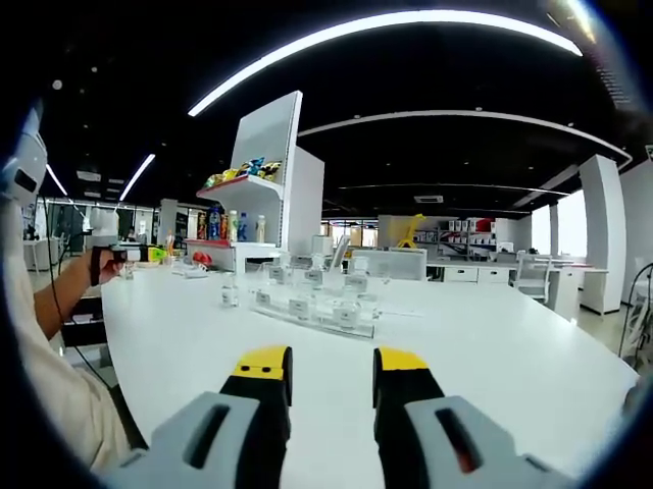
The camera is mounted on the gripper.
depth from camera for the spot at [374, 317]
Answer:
40.2 centimetres.
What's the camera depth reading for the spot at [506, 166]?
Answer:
302.8 centimetres.
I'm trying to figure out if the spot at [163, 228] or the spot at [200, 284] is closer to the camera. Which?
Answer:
The spot at [200, 284].
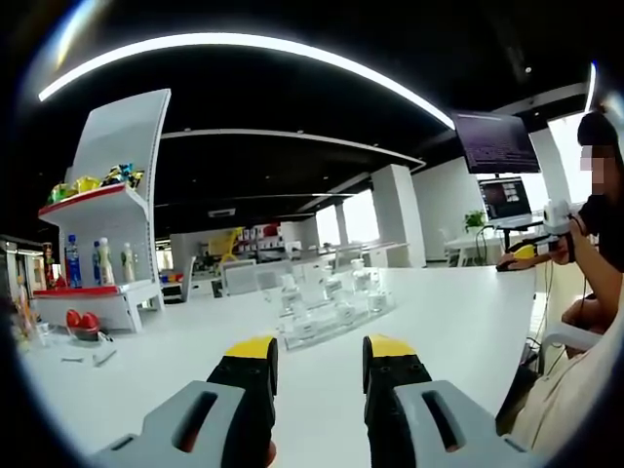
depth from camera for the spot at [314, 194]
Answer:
553.9 centimetres.
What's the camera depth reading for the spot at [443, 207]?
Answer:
446.6 centimetres.
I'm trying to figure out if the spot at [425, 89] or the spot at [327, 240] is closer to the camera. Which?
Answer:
The spot at [425, 89].
